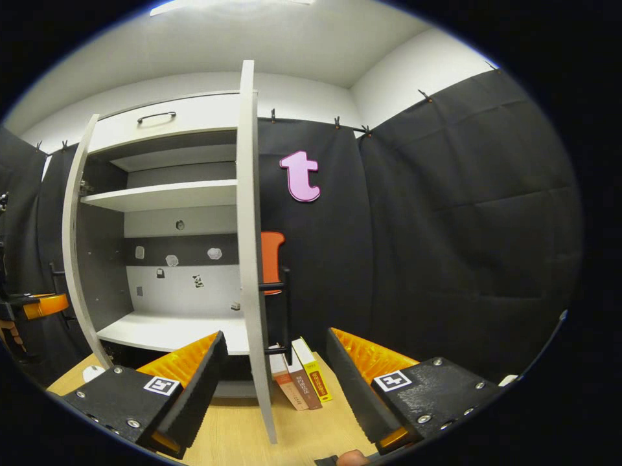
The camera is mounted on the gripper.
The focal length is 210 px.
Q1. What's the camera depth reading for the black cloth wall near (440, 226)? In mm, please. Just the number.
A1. 792

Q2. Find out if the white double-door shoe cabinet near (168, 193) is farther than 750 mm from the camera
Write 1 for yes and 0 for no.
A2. 0

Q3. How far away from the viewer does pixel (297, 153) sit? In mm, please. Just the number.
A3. 1086

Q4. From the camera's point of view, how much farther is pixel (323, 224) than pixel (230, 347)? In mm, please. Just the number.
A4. 680

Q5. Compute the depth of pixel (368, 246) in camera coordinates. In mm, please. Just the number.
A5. 1183

